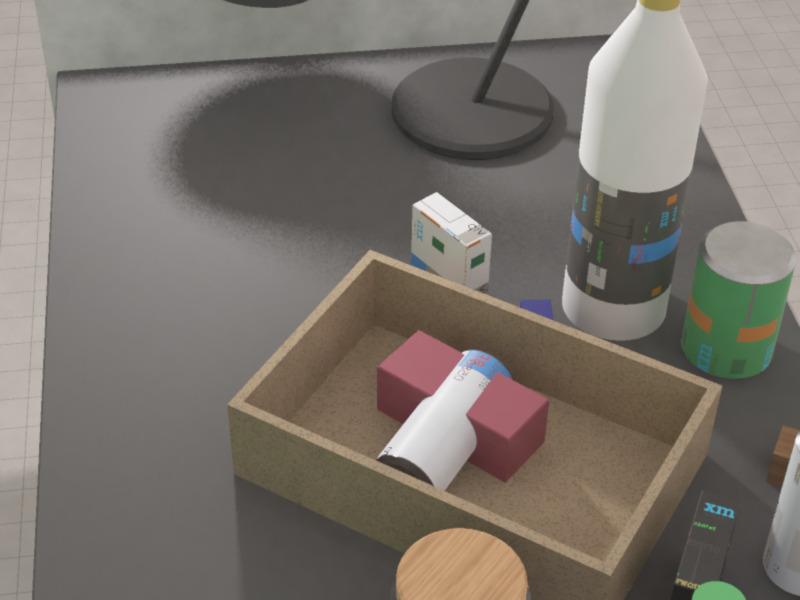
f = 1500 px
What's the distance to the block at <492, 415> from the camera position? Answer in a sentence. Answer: Looking through the camera, the block at <492, 415> is about 110.8 centimeters away.
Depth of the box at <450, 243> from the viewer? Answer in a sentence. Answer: The depth of the box at <450, 243> is 121.8 centimeters.
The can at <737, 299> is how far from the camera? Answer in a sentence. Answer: In this image, the depth of the can at <737, 299> is roughly 115.0 centimeters.
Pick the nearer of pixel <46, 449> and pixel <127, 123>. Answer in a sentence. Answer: Of pixel <46, 449> and pixel <127, 123>, the camera is closer to pixel <46, 449>.
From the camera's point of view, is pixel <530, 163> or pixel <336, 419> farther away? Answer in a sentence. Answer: Of pixel <336, 419> and pixel <530, 163>, the camera is farther from pixel <530, 163>.
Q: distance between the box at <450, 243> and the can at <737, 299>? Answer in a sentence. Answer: Measured point to point, the box at <450, 243> and the can at <737, 299> are 23.2 centimeters apart.
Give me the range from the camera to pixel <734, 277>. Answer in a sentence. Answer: From the lens, pixel <734, 277> is about 114.0 centimeters away.
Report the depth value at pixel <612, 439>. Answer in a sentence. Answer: Pixel <612, 439> sits 115.7 centimeters from the camera.
